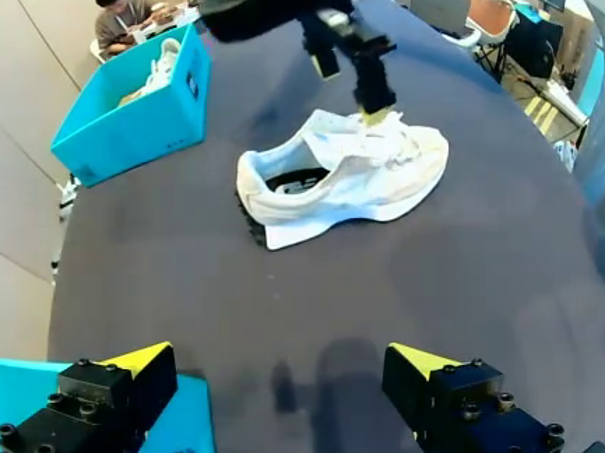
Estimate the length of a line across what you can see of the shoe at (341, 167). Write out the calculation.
Physical span ≈ 13.1 cm
Opposite edges: (328, 113), (355, 219)
Span in the image = √((355 - 328)² + (219 - 113)²) = 109 px
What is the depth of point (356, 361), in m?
0.293
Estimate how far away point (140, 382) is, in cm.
7.8
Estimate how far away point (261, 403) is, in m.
0.291
